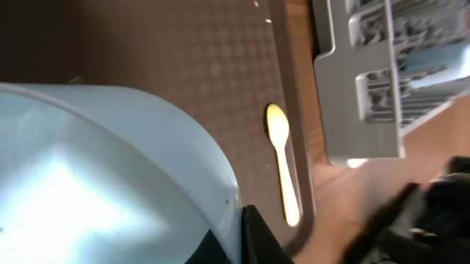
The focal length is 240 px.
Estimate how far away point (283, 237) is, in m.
0.313
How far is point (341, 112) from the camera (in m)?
0.327
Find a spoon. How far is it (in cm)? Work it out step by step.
Pixel: (277, 124)
Edge pixels: (275, 104), (292, 226)
Size in pixels = sqrt((292 - 275)**2 + (226 - 104)**2) = 123 px
Actual size ~ 16.2 cm
Distance from the camera = focal length * actual size / size in pixels = 240 * 16.2 / 123 = 31.6 cm
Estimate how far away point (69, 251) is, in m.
0.113
